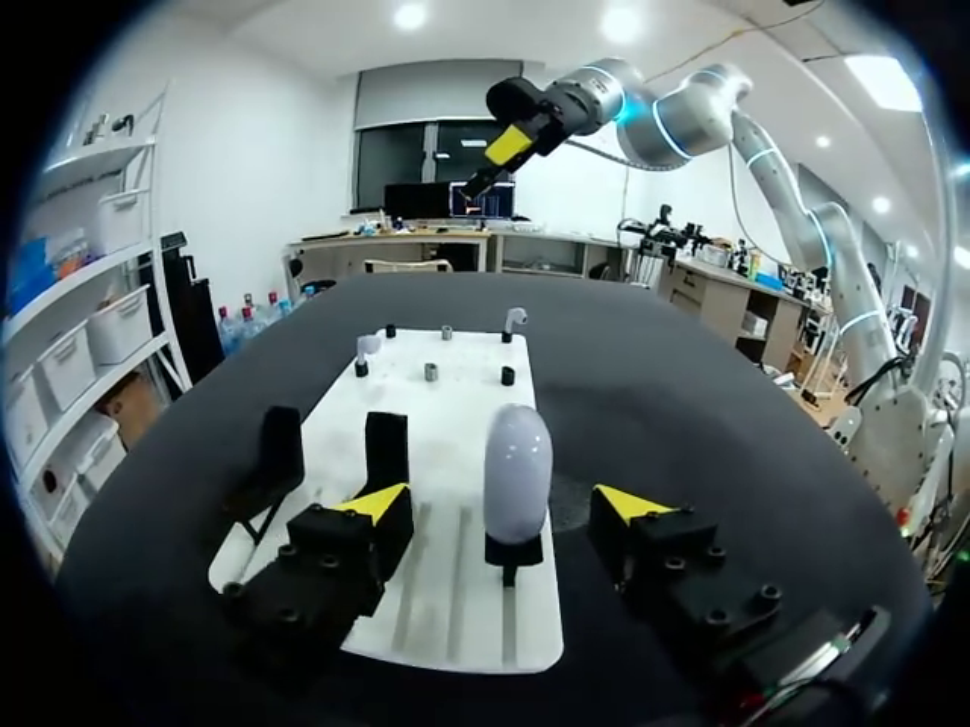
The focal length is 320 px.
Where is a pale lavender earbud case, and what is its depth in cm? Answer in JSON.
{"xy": [516, 468], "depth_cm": 9.8}
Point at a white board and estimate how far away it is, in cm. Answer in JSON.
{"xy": [456, 439], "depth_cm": 18.8}
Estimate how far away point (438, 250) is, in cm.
224.1
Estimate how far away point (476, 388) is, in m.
0.242
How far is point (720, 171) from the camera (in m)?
1.981
